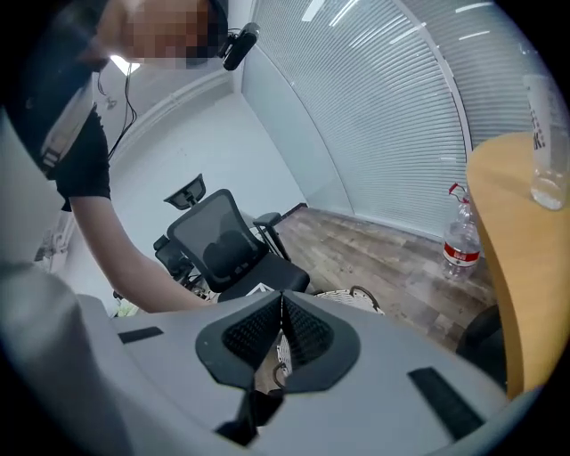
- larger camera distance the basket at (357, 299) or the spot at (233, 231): The spot at (233, 231).
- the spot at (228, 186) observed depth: 7.1 ft.
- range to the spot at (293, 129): 4.7 ft.
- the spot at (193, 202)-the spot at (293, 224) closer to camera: The spot at (193, 202).
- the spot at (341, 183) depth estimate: 4.5 ft.
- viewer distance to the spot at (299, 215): 8.1 ft.
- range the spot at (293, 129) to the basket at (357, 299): 5.9 ft.
